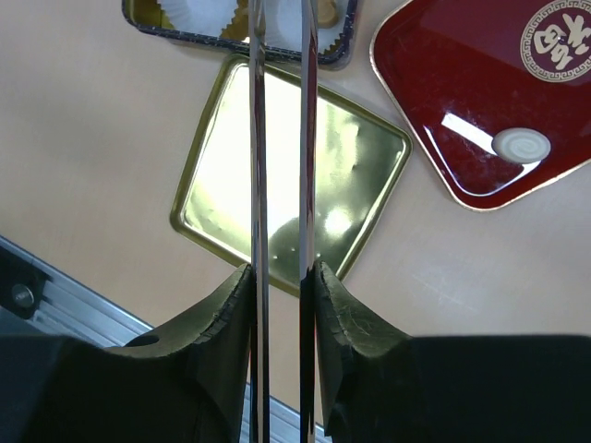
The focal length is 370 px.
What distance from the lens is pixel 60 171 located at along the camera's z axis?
381mm

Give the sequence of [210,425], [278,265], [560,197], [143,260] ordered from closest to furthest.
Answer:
1. [210,425]
2. [560,197]
3. [278,265]
4. [143,260]

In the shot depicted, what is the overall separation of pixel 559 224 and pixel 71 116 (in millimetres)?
454

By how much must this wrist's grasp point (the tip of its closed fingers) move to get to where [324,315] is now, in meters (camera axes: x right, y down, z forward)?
(0.012, 0.004, -0.055)

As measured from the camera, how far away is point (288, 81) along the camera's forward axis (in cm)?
30.6

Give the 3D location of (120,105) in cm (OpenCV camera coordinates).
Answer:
(-16.9, -11.4, 34.7)

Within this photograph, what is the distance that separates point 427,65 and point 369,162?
0.280 ft

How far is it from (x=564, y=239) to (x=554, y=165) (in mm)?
62

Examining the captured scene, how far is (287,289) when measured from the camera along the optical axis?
35.4 centimetres

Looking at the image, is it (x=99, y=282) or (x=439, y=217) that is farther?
(x=99, y=282)

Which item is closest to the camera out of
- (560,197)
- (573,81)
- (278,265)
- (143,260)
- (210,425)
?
(210,425)

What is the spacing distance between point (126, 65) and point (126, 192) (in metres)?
0.121

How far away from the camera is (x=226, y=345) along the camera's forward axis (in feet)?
0.279

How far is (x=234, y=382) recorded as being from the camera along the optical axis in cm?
9.3

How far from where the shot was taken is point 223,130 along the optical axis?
0.330m

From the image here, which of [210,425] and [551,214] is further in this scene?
[551,214]

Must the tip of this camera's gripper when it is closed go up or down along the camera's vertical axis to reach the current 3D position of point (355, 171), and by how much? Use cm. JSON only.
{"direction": "up", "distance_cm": 6.5}

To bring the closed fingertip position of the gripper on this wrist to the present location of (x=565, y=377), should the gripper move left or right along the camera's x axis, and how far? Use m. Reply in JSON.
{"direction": "right", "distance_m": 0.028}

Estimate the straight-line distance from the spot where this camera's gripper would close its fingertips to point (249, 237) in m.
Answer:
0.207

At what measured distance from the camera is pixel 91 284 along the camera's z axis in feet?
1.346

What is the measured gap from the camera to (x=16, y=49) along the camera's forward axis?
1.169ft

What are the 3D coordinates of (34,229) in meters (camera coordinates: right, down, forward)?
(-0.297, 0.006, 0.408)

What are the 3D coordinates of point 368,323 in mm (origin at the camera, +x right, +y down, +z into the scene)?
(17, 23, 85)

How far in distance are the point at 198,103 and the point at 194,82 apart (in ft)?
0.061

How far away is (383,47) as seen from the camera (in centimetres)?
28.0

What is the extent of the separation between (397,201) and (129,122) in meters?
0.262
